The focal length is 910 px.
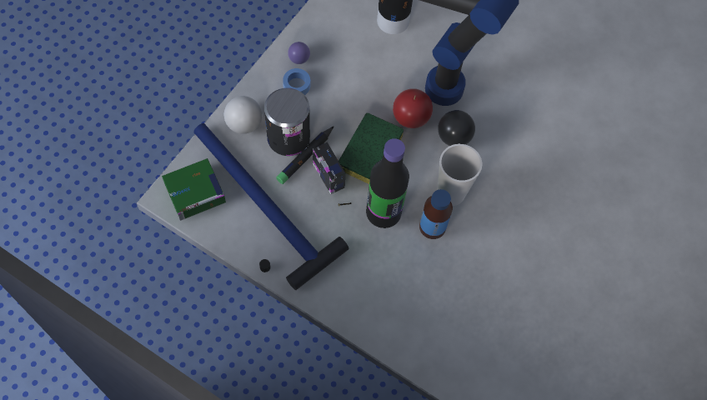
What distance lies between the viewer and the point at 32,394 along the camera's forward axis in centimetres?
209.2

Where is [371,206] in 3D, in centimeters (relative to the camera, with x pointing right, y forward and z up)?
(2.9, 147.3, -1.0)

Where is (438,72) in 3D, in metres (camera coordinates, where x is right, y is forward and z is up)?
(0.147, 1.570, 0.220)

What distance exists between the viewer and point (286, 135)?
59.09 inches

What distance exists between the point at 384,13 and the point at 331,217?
15.43 inches

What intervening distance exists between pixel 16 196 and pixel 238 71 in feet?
2.154

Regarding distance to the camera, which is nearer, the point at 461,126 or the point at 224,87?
the point at 461,126

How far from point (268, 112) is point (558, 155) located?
20.10 inches

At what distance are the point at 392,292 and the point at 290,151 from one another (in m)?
0.298

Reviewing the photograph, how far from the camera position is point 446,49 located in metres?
1.482

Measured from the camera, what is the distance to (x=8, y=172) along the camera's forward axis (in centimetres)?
232.0

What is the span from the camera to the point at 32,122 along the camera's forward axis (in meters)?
2.383

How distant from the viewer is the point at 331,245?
148.1 centimetres

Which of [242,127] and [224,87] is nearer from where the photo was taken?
[242,127]

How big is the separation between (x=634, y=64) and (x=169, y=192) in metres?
0.869

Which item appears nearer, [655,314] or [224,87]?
[655,314]

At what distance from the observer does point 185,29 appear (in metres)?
2.519

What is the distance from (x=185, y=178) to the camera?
151.6 centimetres

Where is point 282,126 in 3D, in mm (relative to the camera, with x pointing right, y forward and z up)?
(-115, 1476, 119)

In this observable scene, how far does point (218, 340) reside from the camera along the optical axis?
2.161m

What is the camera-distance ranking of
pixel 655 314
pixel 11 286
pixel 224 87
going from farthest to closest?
1. pixel 224 87
2. pixel 655 314
3. pixel 11 286

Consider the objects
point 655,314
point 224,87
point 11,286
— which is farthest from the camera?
point 224,87

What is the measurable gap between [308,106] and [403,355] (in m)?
0.429
